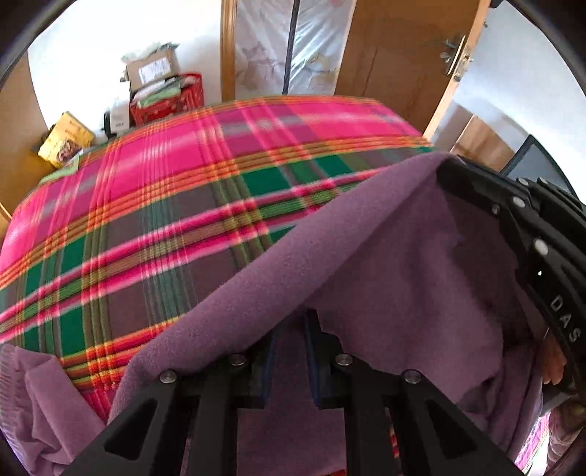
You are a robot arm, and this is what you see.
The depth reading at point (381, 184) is 9 centimetres.
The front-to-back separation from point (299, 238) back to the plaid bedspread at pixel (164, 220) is 8 centimetres.
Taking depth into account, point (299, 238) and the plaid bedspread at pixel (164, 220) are 14 centimetres apart.
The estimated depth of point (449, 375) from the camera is 12 centimetres.
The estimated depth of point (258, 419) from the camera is 10 centimetres.
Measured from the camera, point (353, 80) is 105 centimetres away.
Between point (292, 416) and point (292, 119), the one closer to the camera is point (292, 416).
